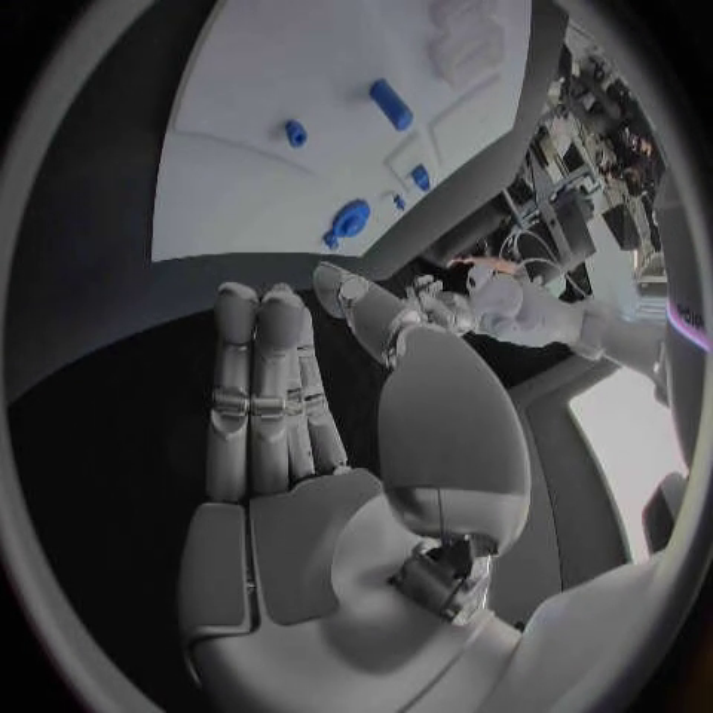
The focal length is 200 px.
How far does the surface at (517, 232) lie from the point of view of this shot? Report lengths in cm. 90.7cm
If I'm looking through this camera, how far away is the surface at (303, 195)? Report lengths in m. 0.191m
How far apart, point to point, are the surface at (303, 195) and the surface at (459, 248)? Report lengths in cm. 149.2cm
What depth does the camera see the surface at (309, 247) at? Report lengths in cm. 29.5cm
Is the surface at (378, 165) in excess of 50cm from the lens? no
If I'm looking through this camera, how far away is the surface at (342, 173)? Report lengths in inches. 7.5in
